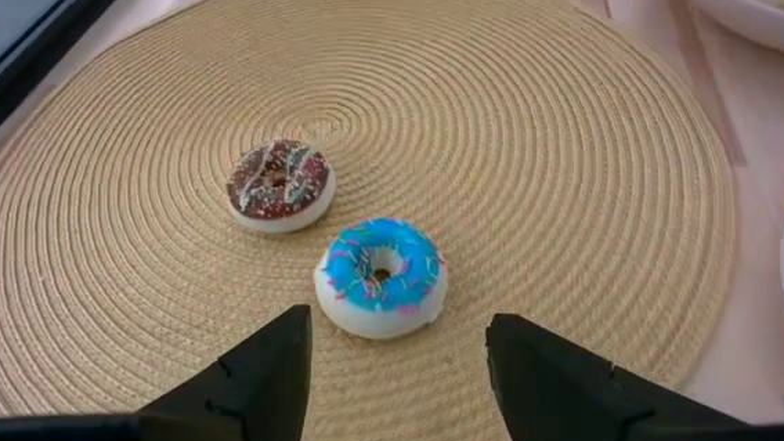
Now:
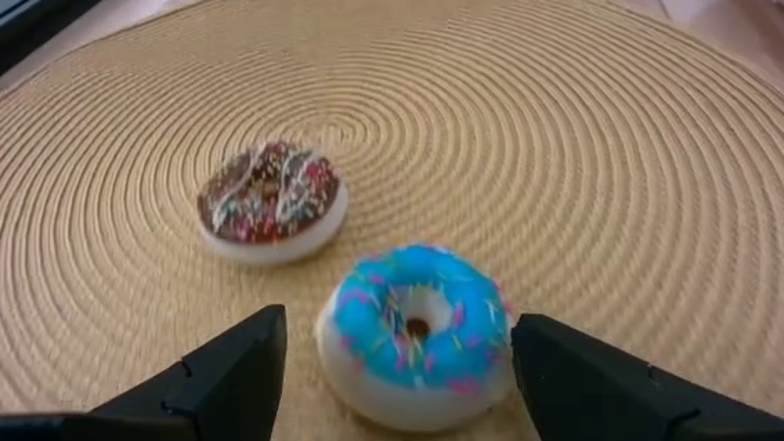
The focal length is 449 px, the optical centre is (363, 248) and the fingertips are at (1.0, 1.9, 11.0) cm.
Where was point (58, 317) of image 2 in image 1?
[134, 272]
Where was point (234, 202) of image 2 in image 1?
[254, 188]
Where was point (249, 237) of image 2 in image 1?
[266, 214]
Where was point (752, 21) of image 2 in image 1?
[675, 19]
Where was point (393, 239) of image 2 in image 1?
[369, 211]
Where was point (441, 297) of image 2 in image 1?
[397, 254]
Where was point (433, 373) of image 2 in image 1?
[387, 302]
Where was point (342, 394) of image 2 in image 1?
[331, 318]
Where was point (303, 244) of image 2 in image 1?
[304, 217]
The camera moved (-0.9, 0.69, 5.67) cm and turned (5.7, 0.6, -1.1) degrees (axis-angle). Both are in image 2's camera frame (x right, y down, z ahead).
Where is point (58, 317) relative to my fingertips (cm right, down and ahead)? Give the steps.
Match in image 1: (134, 272)
Lens distortion: small
Without the rotation = (134, 272) rotated by (-5.7, -0.6, 1.1) degrees = (125, 313)
Parallax in x = 125 - 58 = 67 px
Pixels from centre = 125 - 363 = -238 px
Depth = (focal length * move right - pixels from centre * move ahead) / parallax = (449 * (-0.9) - (-238) * 5.67) / 67 = (-404.1 - (-1349.46)) / 67 = 945.36 / 67 = 14.1 cm
Right of the camera = (x - centre x) * depth / focal length = (58 - 363) * 14.1 / 449 = -9.6 cm
Down from the camera = (y - centre y) * depth / focal length = (317 - 248) * 14.1 / 449 = 2.2 cm
From the fingertips = (right, down, depth) - fingertips = (-9.6, 2.2, 14.1) - (1.0, 1.9, 11.0) = (-10.6, 0.3, 3.1) cm
If I closed now, would that point be between the fingertips? no
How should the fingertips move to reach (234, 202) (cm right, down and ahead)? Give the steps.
Match in image 1: (254, 188)
Lens distortion: small
Without the rotation = (254, 188) rotated by (-5.7, -0.6, 1.1) degrees = (251, 231)
Parallax in y = 231 - 202 = 29 px
Pixels from centre = 231 - 248 = -17 px
Depth = (focal length * move down - pixels from centre * move ahead) / parallax = (449 * 0.69 - (-17) * 5.67) / 29 = (309.81 - (-96.39)) / 29 = 406.2 / 29 = 14.0 cm
Right of the camera = (x - centre x) * depth / focal length = (234 - 363) * 14.0 / 449 = -4.0 cm
Down from the camera = (y - centre y) * depth / focal length = (202 - 248) * 14.0 / 449 = -1.4 cm
From the fingertips = (right, down, depth) - fingertips = (-4.0, -1.4, 14.0) - (1.0, 1.9, 11.0) = (-5.0, -3.3, 3.0) cm
If I closed now, would that point be between the fingertips? no
